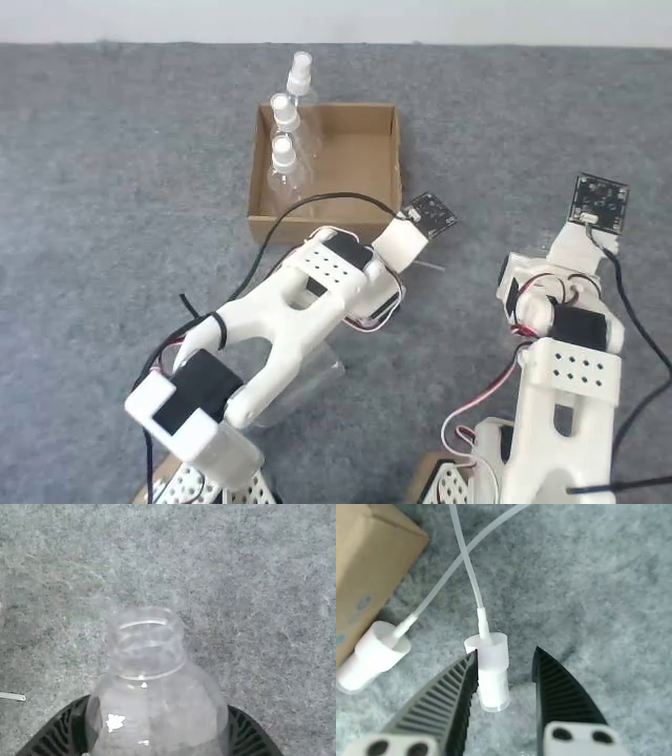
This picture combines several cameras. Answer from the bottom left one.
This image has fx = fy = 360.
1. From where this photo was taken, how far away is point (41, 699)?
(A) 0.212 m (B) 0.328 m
A
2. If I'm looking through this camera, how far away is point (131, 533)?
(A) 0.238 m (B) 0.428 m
A
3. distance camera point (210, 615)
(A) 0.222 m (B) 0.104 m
A
